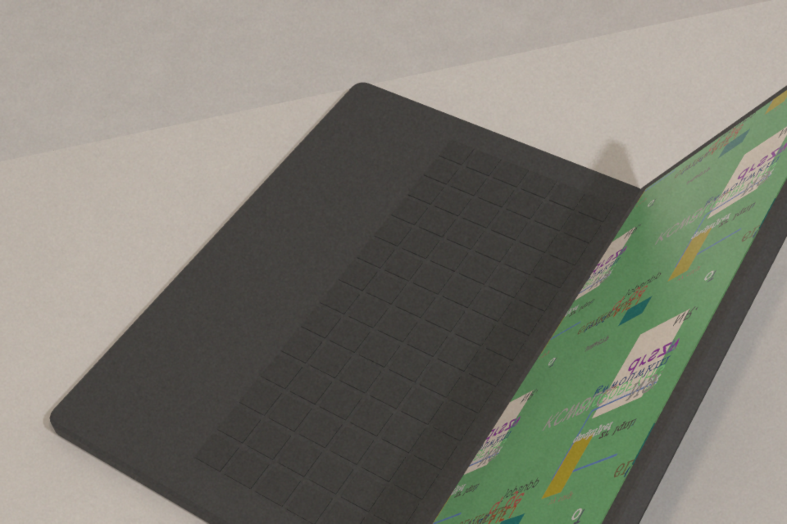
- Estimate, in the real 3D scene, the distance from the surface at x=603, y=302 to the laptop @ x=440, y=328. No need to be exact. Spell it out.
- ten centimetres
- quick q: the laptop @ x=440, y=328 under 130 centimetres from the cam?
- yes
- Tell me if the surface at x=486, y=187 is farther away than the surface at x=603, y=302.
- yes
